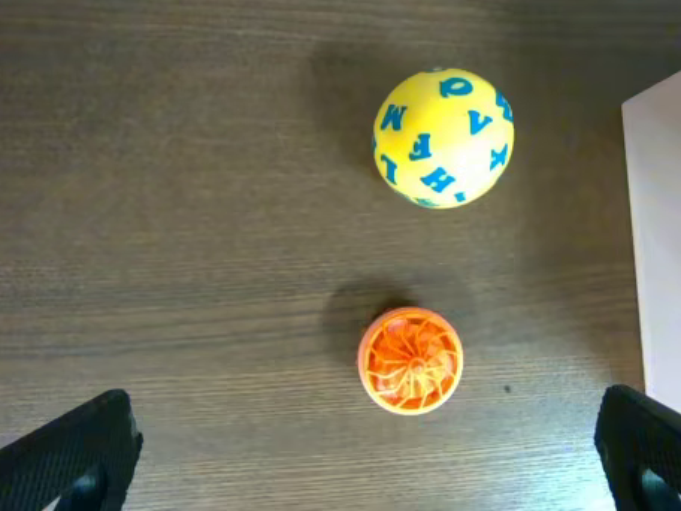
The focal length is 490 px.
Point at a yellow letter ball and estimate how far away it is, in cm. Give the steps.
Pixel: (445, 117)
Opposite edges: (374, 138), (512, 138)
Size in pixels = 512 − 374 = 138 px
Real size ≈ 6.2 cm
Depth = focal length × real size / size in pixels = 490 × 6.2 / 138 = 22.0 cm
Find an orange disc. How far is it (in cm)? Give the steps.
Pixel: (411, 348)
Opposite edges: (410, 308), (410, 414)
Size in pixels = 414 − 308 = 106 px
Real size ≈ 5.1 cm
Depth = focal length × real size / size in pixels = 490 × 5.1 / 106 = 23.6 cm
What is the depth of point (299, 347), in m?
0.254
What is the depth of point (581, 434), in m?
0.268
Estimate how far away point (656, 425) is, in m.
0.077
